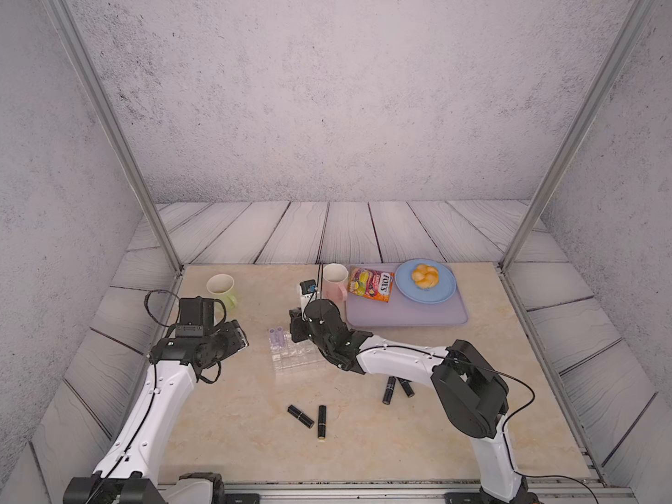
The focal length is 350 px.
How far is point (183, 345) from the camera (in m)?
0.566
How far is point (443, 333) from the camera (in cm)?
105.2
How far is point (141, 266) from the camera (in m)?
1.053
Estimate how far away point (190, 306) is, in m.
0.627
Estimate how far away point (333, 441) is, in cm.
84.9
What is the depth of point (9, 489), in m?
0.600
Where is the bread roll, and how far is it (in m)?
(425, 276), 1.151 m
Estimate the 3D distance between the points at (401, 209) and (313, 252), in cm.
33.5
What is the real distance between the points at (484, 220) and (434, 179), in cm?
25.1
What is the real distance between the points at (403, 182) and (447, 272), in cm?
34.7
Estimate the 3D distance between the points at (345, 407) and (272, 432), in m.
0.195
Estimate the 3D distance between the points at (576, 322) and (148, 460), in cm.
104.6
